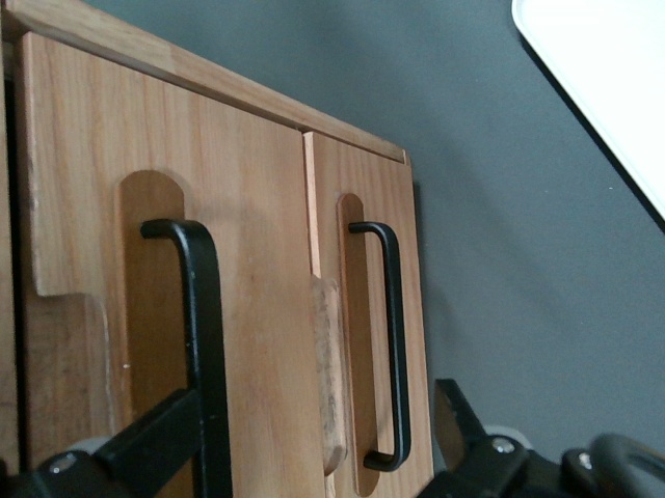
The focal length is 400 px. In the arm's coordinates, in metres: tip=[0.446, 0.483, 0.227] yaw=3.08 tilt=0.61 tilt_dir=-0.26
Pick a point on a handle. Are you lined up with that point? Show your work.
Handle: pixel (377, 461)
Where the gripper would land if lowered vertically: (483, 303)
Gap right in the image ≈ -0.034 m
Gap up in the image ≈ -0.091 m
Image right, in the arm's axes = (cos(yaw), sin(yaw)) = (cos(3.08), sin(3.08)) = (-0.998, 0.062)
Image up, in the arm's axes = (-sin(yaw), cos(yaw)) = (-0.062, -0.998)
Move = gap right · image right + gap up · image up = -0.034 · (-0.998, 0.062) + (-0.091) · (-0.062, -0.998) = (0.040, 0.089) m
Goal = tip + move = (0.446, 0.483) + (0.040, 0.089) = (0.486, 0.572) m
Length of the move = √(0.040² + 0.089²) = 0.098 m
Lined up (within 0.02 m)? 0.098 ≥ 0.02, so no
